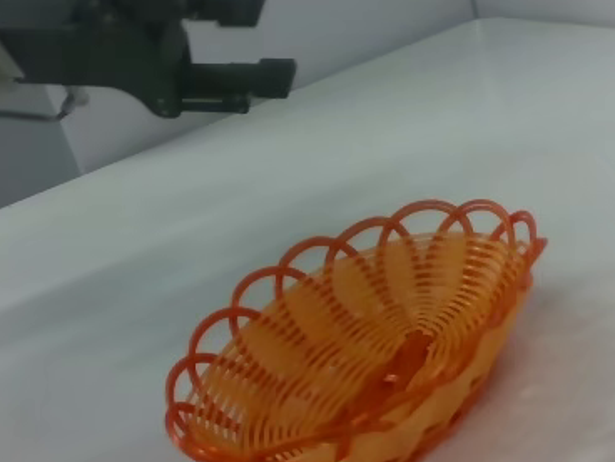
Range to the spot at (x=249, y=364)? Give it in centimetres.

40.6 centimetres

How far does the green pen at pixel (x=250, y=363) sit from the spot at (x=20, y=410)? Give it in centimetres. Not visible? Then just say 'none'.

none

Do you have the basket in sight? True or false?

True

